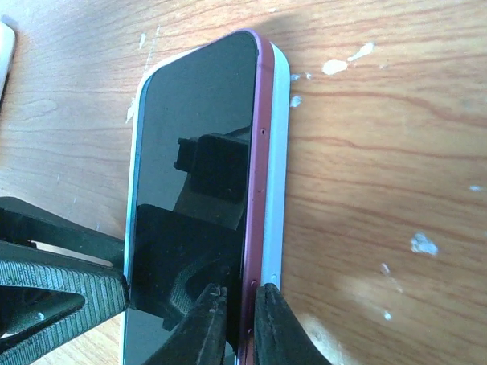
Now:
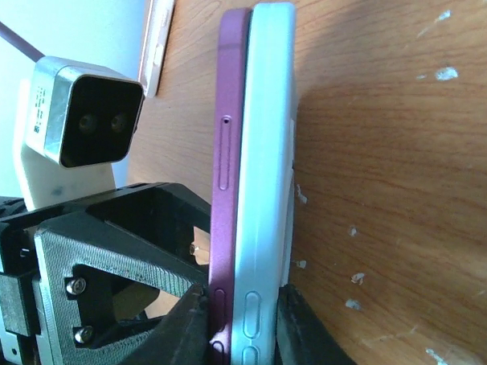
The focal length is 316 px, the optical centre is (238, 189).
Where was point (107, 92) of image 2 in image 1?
out of view
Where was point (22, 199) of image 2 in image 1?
out of view
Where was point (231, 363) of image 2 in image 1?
out of view
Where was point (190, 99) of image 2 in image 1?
[27, 192]
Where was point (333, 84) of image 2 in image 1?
hidden
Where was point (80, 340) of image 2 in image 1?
out of view
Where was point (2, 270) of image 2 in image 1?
out of view
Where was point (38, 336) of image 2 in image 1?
out of view
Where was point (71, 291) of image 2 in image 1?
out of view
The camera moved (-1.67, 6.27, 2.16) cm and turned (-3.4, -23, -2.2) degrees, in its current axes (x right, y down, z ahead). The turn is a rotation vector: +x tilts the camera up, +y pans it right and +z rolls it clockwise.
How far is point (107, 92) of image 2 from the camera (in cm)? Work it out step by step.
Same point in image 1: out of view, so can't triangulate
Estimated depth ≈ 14.1 cm
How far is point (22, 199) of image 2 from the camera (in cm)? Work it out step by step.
Same point in image 1: out of view, so can't triangulate
Estimated depth ≈ 18.8 cm
